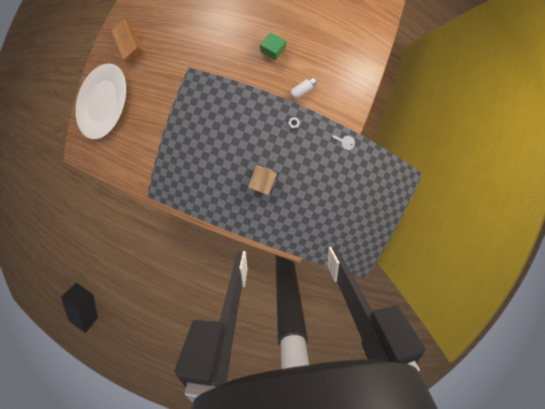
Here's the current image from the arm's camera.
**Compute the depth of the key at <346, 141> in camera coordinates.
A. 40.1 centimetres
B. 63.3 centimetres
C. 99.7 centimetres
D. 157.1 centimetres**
A

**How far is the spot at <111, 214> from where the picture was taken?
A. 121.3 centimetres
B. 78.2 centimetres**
A

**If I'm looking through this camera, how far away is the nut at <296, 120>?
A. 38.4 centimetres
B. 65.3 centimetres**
A

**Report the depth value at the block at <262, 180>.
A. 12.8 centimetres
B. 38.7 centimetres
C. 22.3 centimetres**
B

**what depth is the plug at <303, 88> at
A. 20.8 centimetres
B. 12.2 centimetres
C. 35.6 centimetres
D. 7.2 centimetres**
C

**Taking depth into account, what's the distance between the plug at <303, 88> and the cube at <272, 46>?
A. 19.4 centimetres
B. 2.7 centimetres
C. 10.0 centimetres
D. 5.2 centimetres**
C

